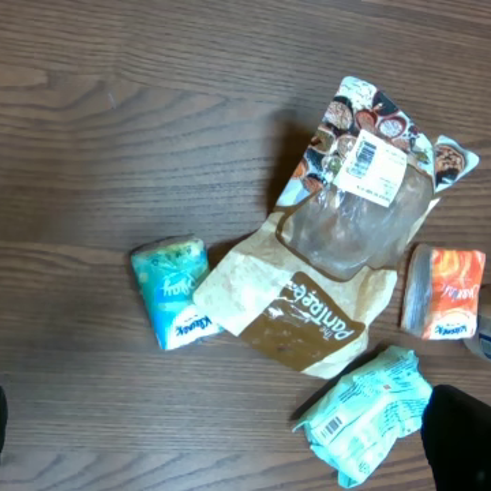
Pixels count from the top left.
Q: Is the packet @ 367,413's width under 50 millimeters?
A: No
Q: Tell which is farther away: the orange snack bag or the white barcode label @ 370,175. Tell me briefly.
A: The orange snack bag is the more distant one.
Q: What's the camera depth reading for the packet @ 367,413, in mm? Tell me briefly.
A: Estimated at 360 millimeters.
Q: How long is the packet @ 367,413 physically, in mm? Tell me briefly.
A: 110 millimeters, roughly.
